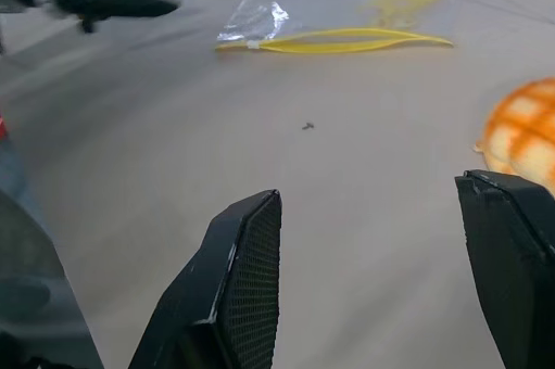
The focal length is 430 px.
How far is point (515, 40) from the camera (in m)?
0.357
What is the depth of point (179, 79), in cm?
39.8
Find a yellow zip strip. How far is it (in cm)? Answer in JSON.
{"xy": [287, 45], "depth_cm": 40.9}
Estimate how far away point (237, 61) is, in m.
0.405
